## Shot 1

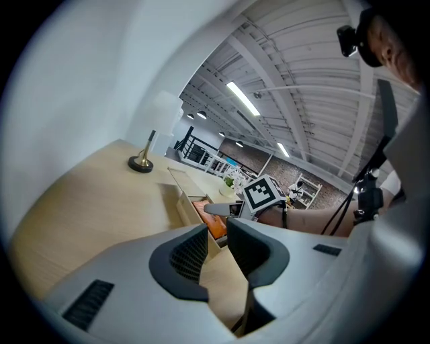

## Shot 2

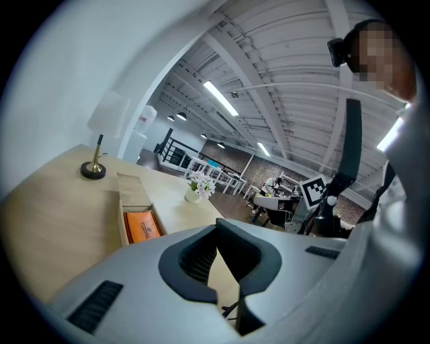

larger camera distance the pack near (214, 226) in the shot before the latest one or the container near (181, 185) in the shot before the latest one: The container
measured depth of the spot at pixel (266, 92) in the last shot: 1.7 metres
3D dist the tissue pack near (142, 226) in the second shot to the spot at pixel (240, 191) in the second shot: 4.4 metres
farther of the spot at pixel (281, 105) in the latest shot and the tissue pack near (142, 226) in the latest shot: The spot at pixel (281, 105) in the latest shot
